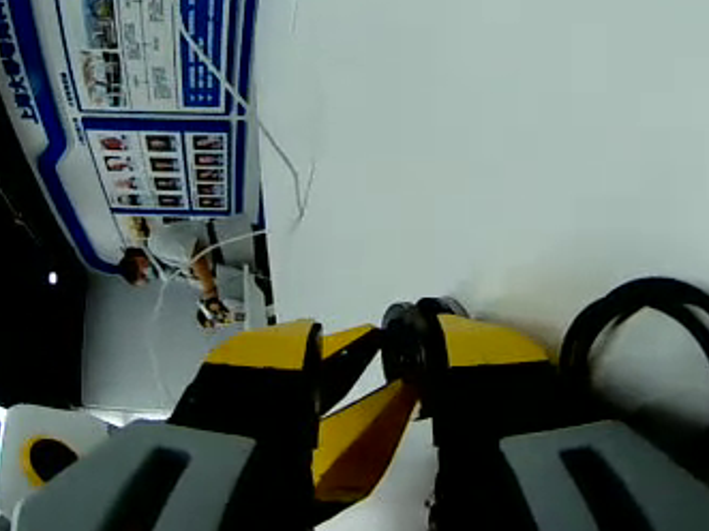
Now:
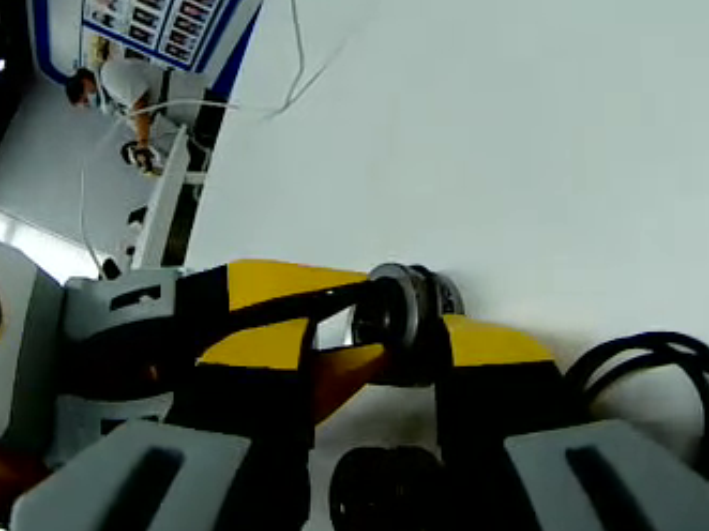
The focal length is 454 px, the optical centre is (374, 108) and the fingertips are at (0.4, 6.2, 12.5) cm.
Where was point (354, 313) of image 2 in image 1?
[381, 360]
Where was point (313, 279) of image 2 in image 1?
[339, 341]
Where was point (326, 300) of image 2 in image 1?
[354, 356]
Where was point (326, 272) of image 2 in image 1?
[350, 333]
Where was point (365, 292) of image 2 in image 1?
[381, 339]
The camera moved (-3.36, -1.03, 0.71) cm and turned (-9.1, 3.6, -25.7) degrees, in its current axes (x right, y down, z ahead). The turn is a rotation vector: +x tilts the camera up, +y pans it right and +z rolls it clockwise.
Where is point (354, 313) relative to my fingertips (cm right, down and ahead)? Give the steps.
Match in image 1: (381, 360)
Lens distortion: too large to triangulate
Depth ~ 14.0 cm
Right of the camera ~ -0.7 cm
Down from the camera ~ 6.8 cm
Offset = (right, down, depth) - fingertips = (-0.7, 6.8, 14.0) - (0.4, 6.2, 12.5) = (-1.1, 0.6, 1.5) cm
Between the fingers? maybe
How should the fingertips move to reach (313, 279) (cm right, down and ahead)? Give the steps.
Match in image 1: (339, 341)
Lens distortion: too large to triangulate
Depth ~ 14.0 cm
Right of the camera ~ -2.0 cm
Down from the camera ~ 5.6 cm
Offset = (right, down, depth) - fingertips = (-2.0, 5.6, 14.0) - (0.4, 6.2, 12.5) = (-2.4, -0.6, 1.5) cm
Between the fingers? maybe
